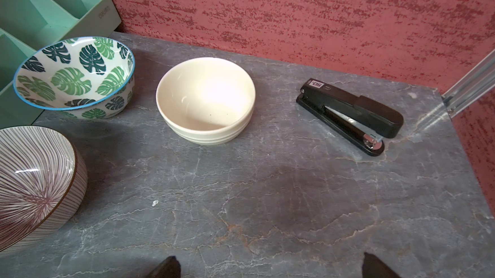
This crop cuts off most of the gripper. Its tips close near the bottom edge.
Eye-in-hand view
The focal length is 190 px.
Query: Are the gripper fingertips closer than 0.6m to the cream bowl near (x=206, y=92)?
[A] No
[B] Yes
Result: [B]
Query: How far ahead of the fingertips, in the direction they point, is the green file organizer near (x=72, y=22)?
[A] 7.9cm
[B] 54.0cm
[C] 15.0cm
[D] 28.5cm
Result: [D]
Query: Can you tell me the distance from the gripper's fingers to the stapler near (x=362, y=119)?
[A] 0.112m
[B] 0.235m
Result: [B]
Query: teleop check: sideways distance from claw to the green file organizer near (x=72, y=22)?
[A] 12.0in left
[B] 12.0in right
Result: [A]
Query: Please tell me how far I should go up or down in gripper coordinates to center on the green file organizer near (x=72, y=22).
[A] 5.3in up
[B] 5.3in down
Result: [A]
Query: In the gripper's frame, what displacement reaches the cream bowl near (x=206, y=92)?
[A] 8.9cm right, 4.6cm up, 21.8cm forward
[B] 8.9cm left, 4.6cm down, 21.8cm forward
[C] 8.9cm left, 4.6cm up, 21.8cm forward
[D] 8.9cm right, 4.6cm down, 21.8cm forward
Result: [C]
